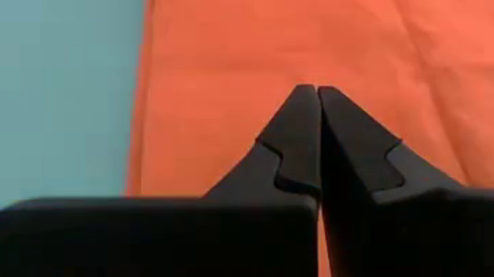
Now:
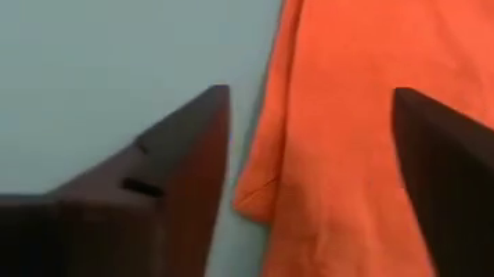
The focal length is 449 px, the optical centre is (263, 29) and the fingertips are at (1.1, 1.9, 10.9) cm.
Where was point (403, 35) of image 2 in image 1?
[254, 112]
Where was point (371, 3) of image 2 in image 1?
[218, 92]
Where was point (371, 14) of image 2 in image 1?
[219, 104]
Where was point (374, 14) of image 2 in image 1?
[222, 103]
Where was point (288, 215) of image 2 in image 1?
out of view
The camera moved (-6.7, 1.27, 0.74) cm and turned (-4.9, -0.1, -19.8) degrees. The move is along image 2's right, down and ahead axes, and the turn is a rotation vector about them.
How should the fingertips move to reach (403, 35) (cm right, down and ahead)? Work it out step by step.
Same point in image 1: (254, 112)
Lens distortion: small
With the camera's turn undone = (254, 112) rotated by (4.9, 0.1, 19.8) degrees = (234, 66)
Disparity in x = 234 - 403 = -169 px
Pixels from centre = 234 - 263 = -29 px
Depth = (focal length * move right - pixels from centre * move ahead) / disparity = (449 * (-6.7) - (-29) * 0.74) / (-169) = (-3008.3 - (-21.46)) / (-169) = -2986.84 / (-169) = 17.7 cm
Right of the camera = (x - centre x) * depth / focal length = (403 - 263) * 17.7 / 449 = 5.5 cm
Down from the camera = (y - centre y) * depth / focal length = (35 - 29) * 17.7 / 449 = 0.2 cm
From the fingertips = (right, down, depth) - fingertips = (5.5, 0.2, 17.7) - (1.1, 1.9, 10.9) = (4.4, -1.7, 6.8) cm
If I closed now, would that point be between the fingertips? no
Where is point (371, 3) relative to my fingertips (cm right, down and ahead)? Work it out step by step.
Same point in image 1: (218, 92)
Lens distortion: small
With the camera's turn undone = (218, 92) rotated by (4.9, 0.1, 19.8) degrees = (207, 35)
Disparity in x = 207 - 371 = -164 px
Pixels from centre = 207 - 263 = -56 px
Depth = (focal length * move right - pixels from centre * move ahead) / disparity = (449 * (-6.7) - (-56) * 0.74) / (-164) = (-3008.3 - (-41.44)) / (-164) = -2966.86 / (-164) = 18.1 cm
Right of the camera = (x - centre x) * depth / focal length = (371 - 263) * 18.1 / 449 = 4.4 cm
Down from the camera = (y - centre y) * depth / focal length = (3 - 29) * 18.1 / 449 = -1.0 cm
From the fingertips = (right, down, depth) - fingertips = (4.4, -1.0, 18.1) - (1.1, 1.9, 10.9) = (3.3, -2.9, 7.2) cm
If I closed now, would that point be between the fingertips? no
